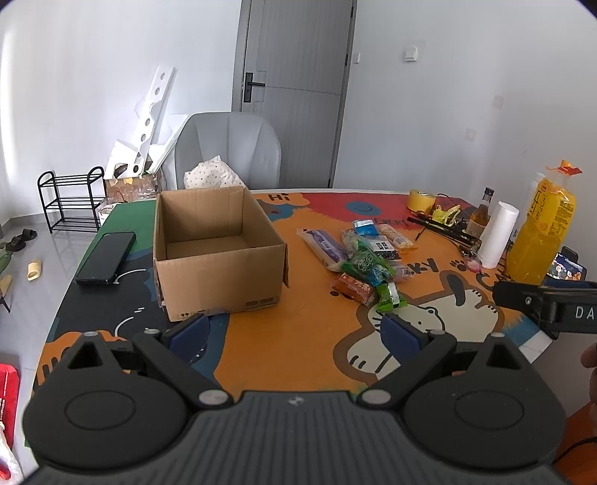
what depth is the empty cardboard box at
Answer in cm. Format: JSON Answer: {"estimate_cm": 29.2}
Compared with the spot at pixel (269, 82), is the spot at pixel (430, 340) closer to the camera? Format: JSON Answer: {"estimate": true}
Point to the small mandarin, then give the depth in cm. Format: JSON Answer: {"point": null, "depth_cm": null}
